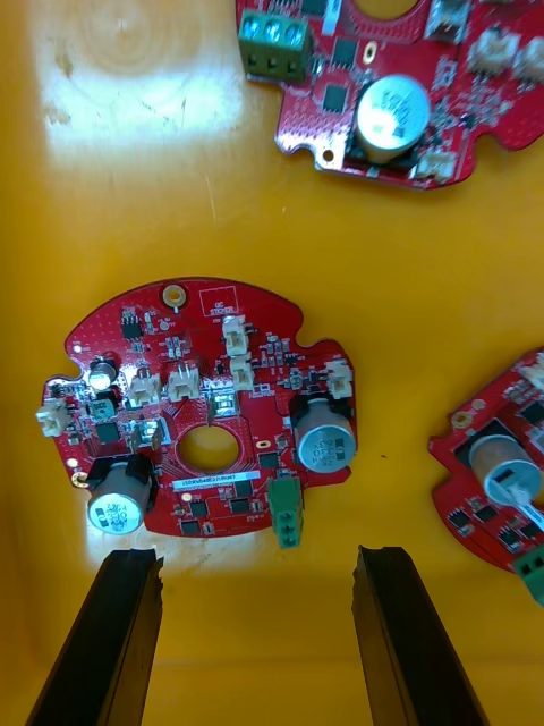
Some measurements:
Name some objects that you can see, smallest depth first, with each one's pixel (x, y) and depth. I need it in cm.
red circuit board: [353, 49], 10.9 cm
red circuit board: [162, 327], 12.0 cm
red circuit board: [499, 535], 15.3 cm

